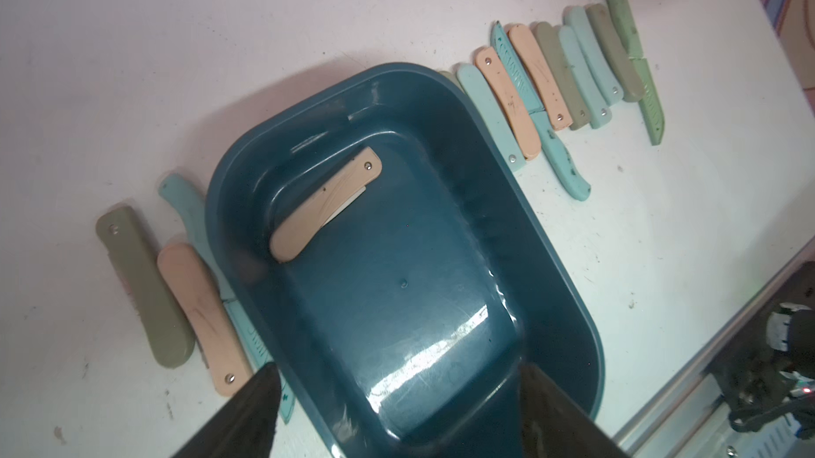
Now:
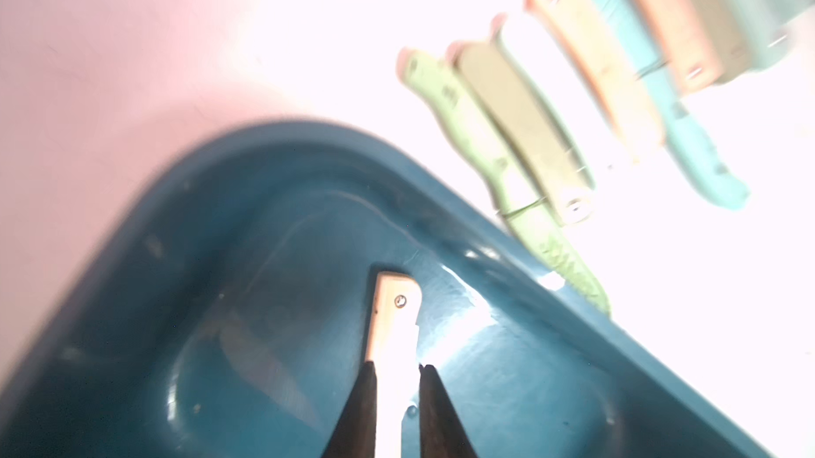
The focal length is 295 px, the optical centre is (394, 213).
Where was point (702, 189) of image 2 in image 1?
[564, 184]
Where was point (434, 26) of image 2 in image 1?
[422, 60]
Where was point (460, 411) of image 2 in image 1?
[408, 287]
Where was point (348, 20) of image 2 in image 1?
[376, 46]
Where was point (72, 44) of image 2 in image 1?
[221, 18]
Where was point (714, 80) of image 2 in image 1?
[569, 125]
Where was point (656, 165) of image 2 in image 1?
[539, 165]
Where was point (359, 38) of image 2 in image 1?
[381, 56]
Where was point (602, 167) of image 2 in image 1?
[507, 156]
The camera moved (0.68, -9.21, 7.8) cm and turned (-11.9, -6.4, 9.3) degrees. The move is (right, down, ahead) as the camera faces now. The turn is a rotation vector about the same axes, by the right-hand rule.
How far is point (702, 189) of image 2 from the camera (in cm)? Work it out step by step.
Match in image 1: (564, 184)
Lens distortion: small
Without the rotation = (564, 184) rotated by (11.9, 6.4, -9.3) degrees = (609, 81)
Parallax in y = 81 - 189 = -108 px
Pixels from centre = 81 - 213 = -132 px
Depth = (focal length · move down - pixels from centre · move ahead) / parallax = (295 · (-9.21) - (-132) · 7.8) / (-108) = (-2716.95 - (-1029.6)) / (-108) = -1687.35 / (-108) = 15.6 cm
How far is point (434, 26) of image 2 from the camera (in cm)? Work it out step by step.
Match in image 1: (422, 60)
Lens distortion: small, but non-square pixels can throw off triangulation
Depth ≈ 14.0 cm
